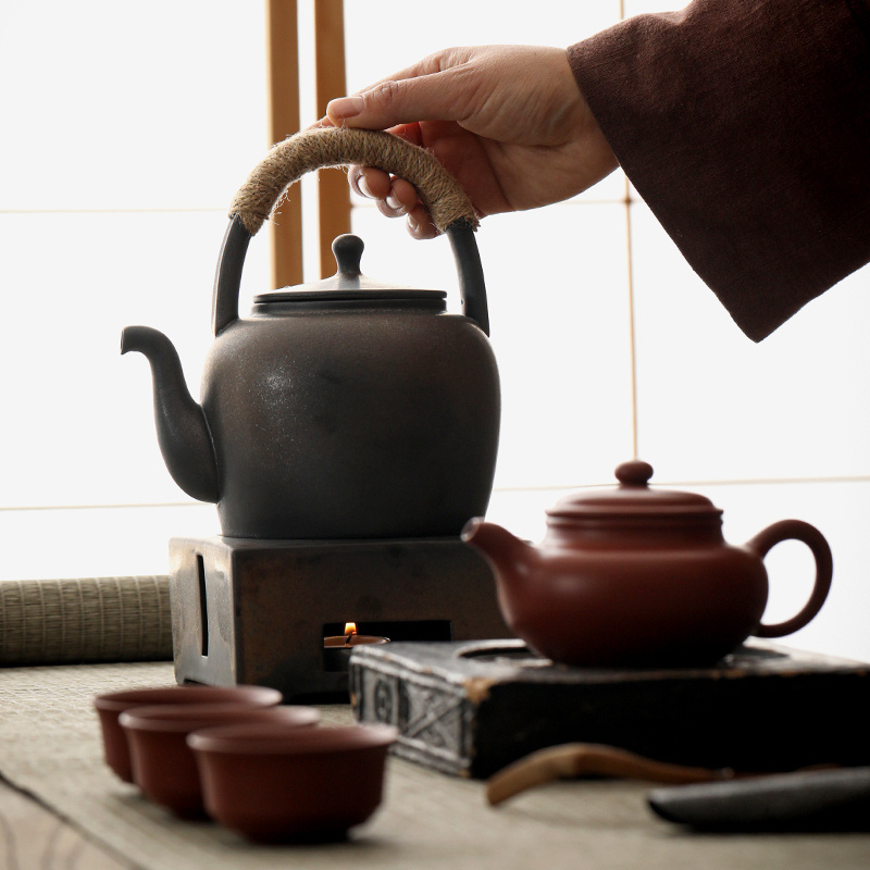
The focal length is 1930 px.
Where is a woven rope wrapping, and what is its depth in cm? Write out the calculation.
Position in the image: (343, 156)
Opposite edges: (253, 171), (456, 182)
Span in pixels = √((456 - 253)² + (182 - 171)²) = 203 px
Physical span ≈ 10.7 cm
Depth = focal length × physical span / span in pixels = 1930 × 10.7 / 203 = 101.7 cm
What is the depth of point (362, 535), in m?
0.961
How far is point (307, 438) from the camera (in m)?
0.951
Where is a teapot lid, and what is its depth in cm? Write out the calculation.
Position in the image: (347, 281)
Opposite edges: (253, 298), (443, 291)
Span in pixels = √((443 - 253)² + (298 - 291)²) = 190 px
Physical span ≈ 9.8 cm
Depth = focal length × physical span / span in pixels = 1930 × 9.8 / 190 = 99.5 cm
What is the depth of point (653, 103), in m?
1.052
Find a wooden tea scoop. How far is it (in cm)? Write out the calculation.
Position in the image: (591, 765)
Opposite edges: (488, 780), (730, 769)
Span in pixels = √((730 - 488)² + (780 - 769)²) = 242 px
Physical span ≈ 8.4 cm
Depth = focal length × physical span / span in pixels = 1930 × 8.4 / 242 = 67.0 cm
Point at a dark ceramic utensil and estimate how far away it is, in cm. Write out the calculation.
Position in the image: (334, 384)
Opposite edges: (321, 537), (357, 133)
Span in pixels = √((357 - 321)² + (537 - 133)²) = 406 px
Physical span ≈ 20.4 cm
Depth = focal length × physical span / span in pixels = 1930 × 20.4 / 406 = 97.0 cm
